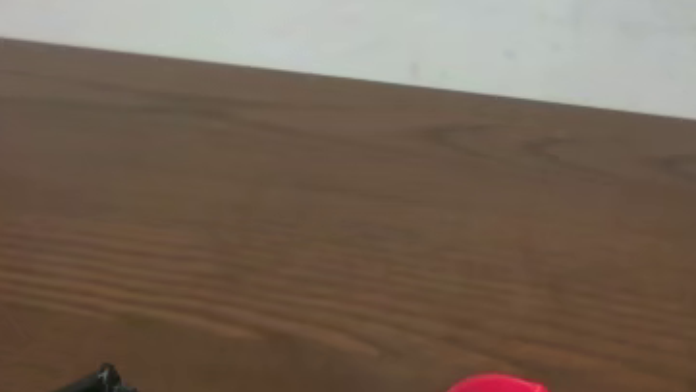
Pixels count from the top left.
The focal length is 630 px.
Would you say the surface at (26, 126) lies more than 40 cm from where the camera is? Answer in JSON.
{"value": true}
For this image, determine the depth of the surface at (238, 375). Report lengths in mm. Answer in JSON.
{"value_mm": 308}
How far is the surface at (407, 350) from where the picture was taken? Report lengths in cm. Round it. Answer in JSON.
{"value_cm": 32}
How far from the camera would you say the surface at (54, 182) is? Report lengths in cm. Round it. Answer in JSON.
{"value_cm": 45}
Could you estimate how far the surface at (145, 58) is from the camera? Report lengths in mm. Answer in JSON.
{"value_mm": 643}
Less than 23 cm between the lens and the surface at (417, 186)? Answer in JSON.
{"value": false}
